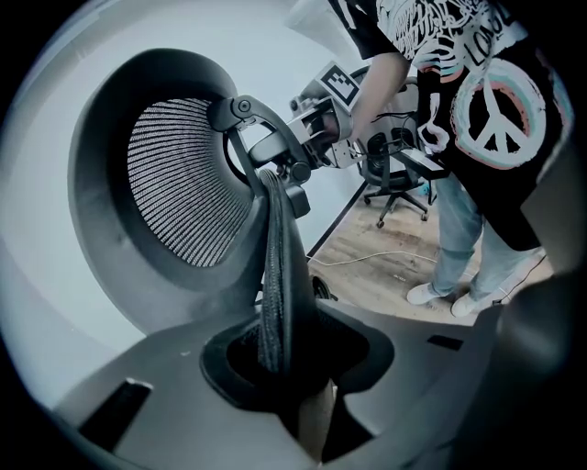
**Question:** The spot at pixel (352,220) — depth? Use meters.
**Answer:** 1.338

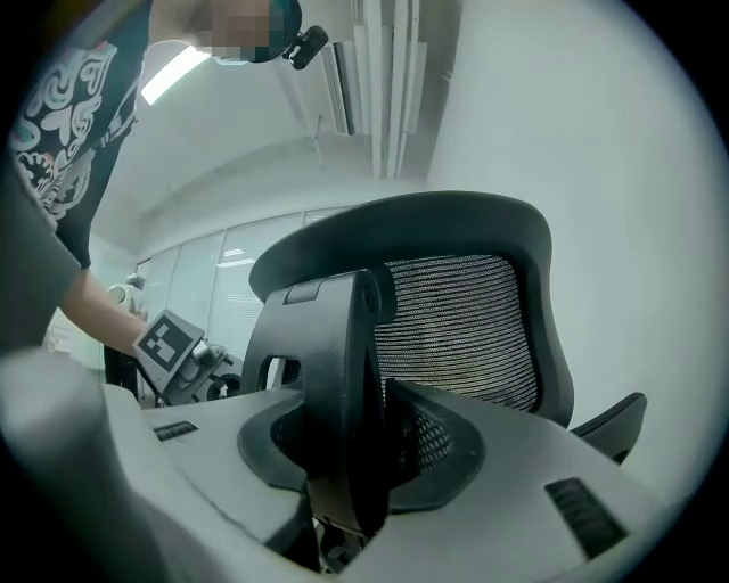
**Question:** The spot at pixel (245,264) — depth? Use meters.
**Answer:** 1.653

